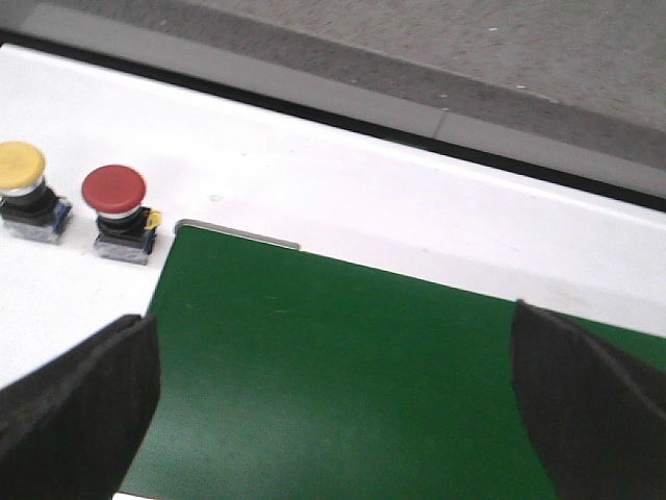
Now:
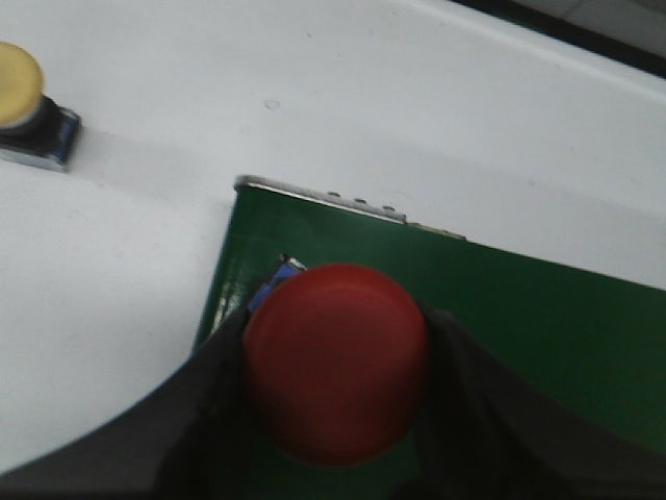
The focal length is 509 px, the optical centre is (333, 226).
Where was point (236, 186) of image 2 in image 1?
[177, 228]
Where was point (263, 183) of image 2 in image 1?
[191, 223]
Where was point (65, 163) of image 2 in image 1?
[59, 234]
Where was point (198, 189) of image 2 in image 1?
[154, 254]
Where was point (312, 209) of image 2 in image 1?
[226, 239]
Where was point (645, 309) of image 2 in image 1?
[492, 310]
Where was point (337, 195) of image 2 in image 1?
hidden
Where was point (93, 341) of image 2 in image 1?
hidden
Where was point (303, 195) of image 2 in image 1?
[220, 230]
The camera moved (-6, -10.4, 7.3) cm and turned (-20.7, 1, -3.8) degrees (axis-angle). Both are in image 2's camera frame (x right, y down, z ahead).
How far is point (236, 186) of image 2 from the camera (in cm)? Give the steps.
In image 1: (177, 228)
Lens distortion: small
Corrected for the turn = (177, 228) rotated by (20.7, -1, 3.8) degrees = (162, 24)
Shift in y = 24 − 186 = -162 px
Pixels from centre = 24 − 226 = -202 px
Depth = (focal length × move down − pixels from centre × move ahead) ÷ shift = (509 × (-10.4) − (-202) × 7.3) ÷ (-162) = (-5293.6 − (-1474.6)) ÷ (-162) = -3819 ÷ (-162) = 23.6 cm
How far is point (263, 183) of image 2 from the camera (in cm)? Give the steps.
In image 1: (191, 223)
Lens distortion: small
Corrected for the turn = (191, 223) rotated by (20.7, -1, 3.8) degrees = (177, 19)
Shift in y = 19 − 183 = -164 px
Pixels from centre = 19 − 226 = -207 px
Depth = (focal length × move down − pixels from centre × move ahead) ÷ shift = (509 × (-10.4) − (-207) × 7.3) ÷ (-164) = (-5293.6 − (-1511.1)) ÷ (-164) = -3782.5 ÷ (-164) = 23.1 cm
